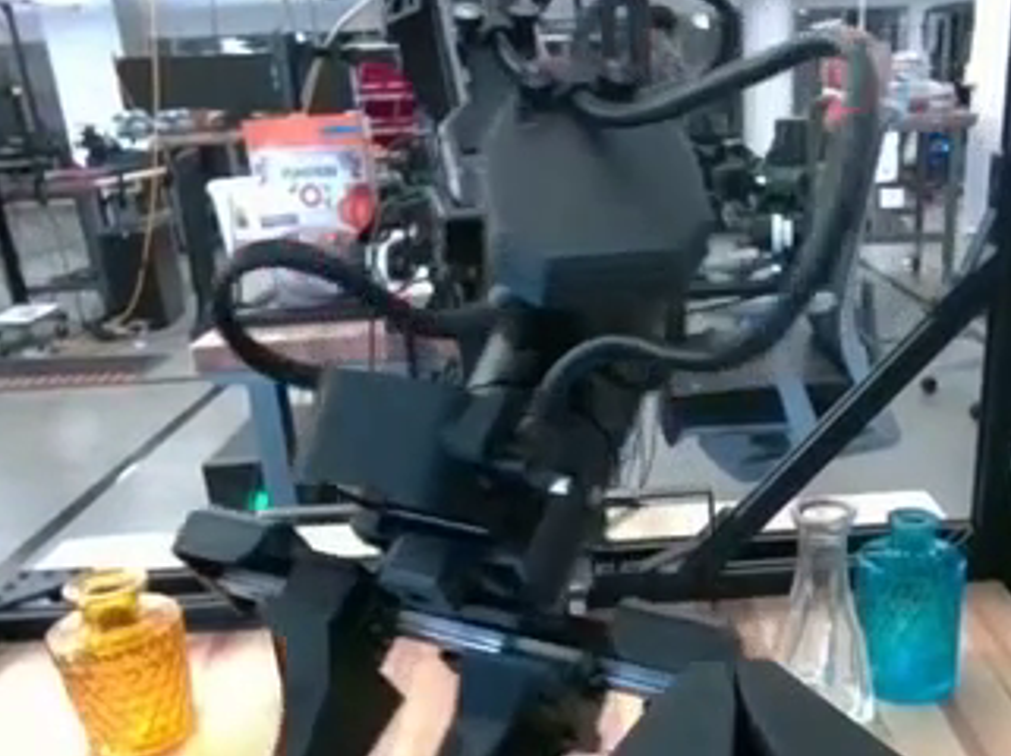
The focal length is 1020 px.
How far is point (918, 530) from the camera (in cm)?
59.8
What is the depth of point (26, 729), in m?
0.623
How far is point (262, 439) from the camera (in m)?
1.786
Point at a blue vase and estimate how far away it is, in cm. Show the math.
Pixel: (908, 565)
Opposite edges: (911, 511), (911, 700)
Size in pixels = 700 - 511 = 189 px
Real size ≈ 11.1 cm
Depth = focal length * real size / size in pixels = 1020 * 11.1 / 189 = 59.9 cm
